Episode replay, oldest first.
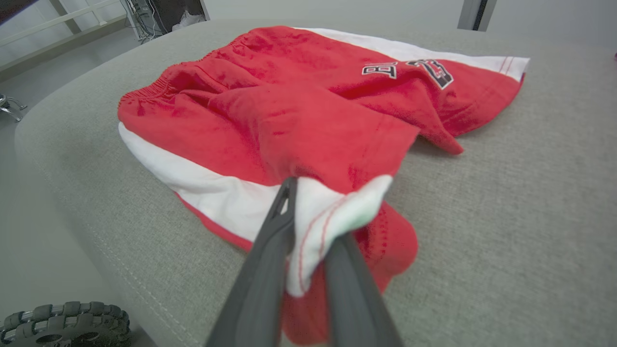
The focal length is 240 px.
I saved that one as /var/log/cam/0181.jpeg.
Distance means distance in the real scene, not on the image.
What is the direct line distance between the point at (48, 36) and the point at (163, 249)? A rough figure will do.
327 cm

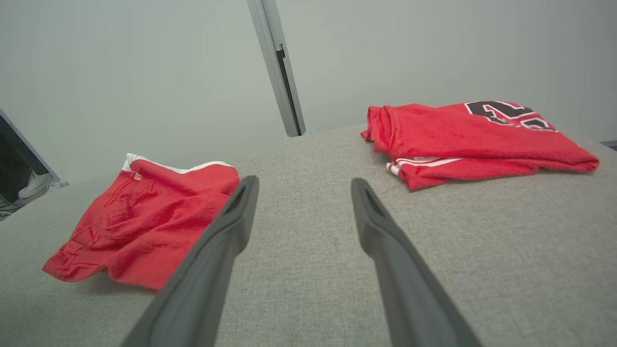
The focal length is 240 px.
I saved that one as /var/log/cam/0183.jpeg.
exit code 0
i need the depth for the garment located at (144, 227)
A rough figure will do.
21 cm

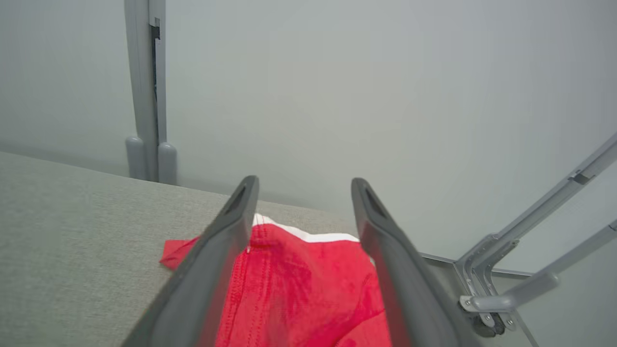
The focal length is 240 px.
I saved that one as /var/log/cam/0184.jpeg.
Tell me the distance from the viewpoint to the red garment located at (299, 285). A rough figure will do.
17 cm

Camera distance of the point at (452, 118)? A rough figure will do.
52 cm

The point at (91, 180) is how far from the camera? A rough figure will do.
28 cm

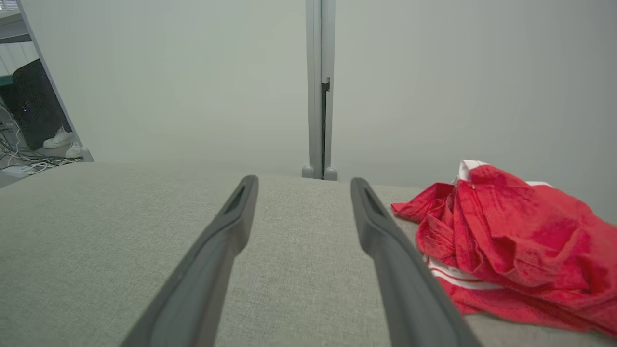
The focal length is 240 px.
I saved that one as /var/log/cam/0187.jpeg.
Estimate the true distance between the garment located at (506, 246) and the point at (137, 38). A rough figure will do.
93 cm

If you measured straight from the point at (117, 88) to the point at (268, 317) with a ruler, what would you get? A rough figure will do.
92 cm

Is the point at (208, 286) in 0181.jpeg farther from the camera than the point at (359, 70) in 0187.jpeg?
nope

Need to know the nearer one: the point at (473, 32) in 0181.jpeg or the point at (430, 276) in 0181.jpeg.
the point at (430, 276) in 0181.jpeg

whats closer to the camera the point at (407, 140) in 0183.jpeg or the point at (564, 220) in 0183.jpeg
the point at (564, 220) in 0183.jpeg

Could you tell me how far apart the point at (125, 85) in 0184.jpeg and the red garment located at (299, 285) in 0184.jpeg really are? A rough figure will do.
52 cm

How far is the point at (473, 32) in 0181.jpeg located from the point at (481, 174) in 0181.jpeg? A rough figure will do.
29 cm

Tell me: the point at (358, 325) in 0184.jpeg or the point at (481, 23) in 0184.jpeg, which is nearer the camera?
the point at (358, 325) in 0184.jpeg

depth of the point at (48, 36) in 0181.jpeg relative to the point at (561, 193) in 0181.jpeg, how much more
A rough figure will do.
191 cm

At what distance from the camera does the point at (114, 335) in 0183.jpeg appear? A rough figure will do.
18 cm

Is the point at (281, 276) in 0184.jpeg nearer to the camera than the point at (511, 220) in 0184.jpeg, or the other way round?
the point at (281, 276) in 0184.jpeg

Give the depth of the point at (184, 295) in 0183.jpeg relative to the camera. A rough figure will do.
6 cm

